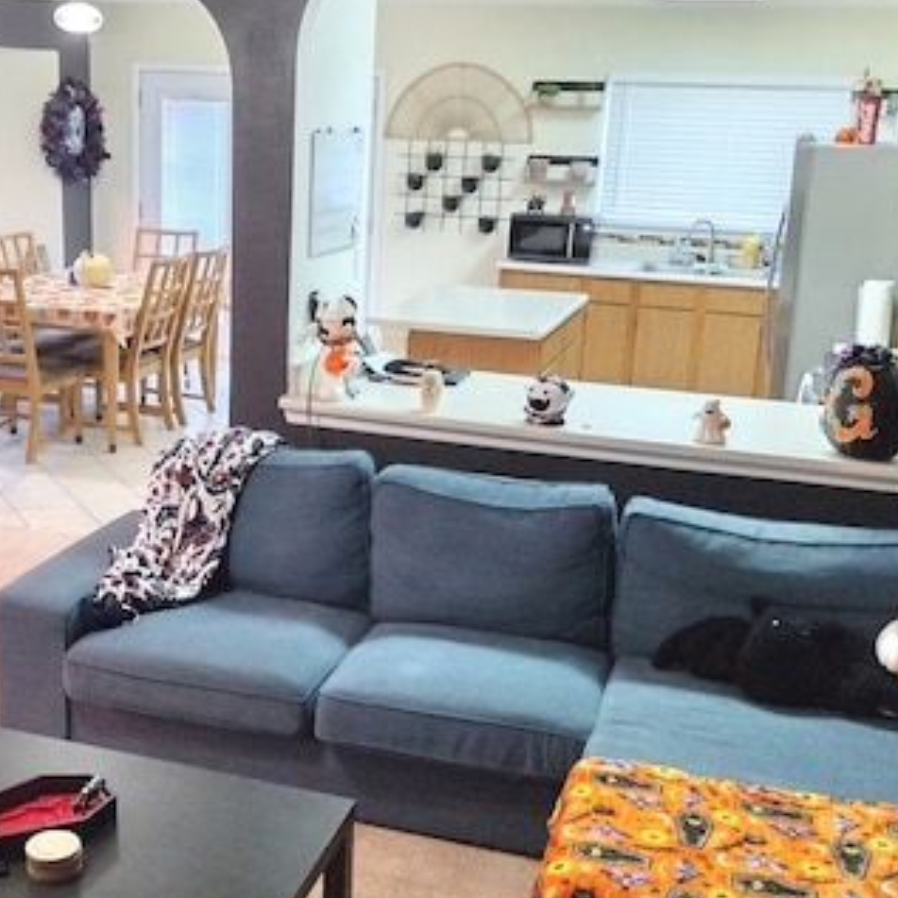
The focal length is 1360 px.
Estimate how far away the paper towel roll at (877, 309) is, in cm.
486.3
